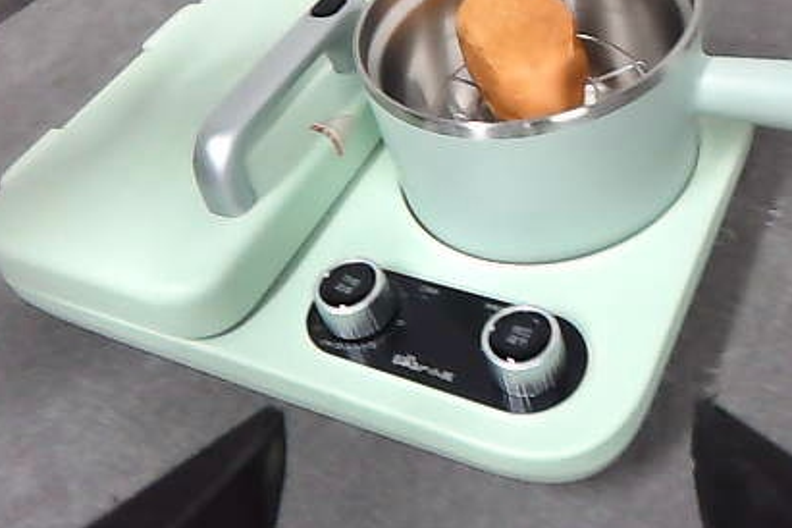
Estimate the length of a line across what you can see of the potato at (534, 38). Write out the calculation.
Physical span ≈ 5.2 cm
Opposite edges: (467, 66), (574, 22)
Span in the image = √((574 − 467)² + (66 − 22)²) = 116 px
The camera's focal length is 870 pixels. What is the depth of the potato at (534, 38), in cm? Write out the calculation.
Depth = focal length × physical span / span in the image = 870 × 5.2 / 116 = 39.0 cm
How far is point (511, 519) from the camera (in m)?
0.38
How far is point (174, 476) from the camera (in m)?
0.10
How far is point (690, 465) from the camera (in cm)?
38.1
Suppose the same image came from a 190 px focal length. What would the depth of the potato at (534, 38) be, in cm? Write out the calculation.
Depth = focal length × physical span / span in the image = 190 × 5.2 / 116 = 8.5 cm
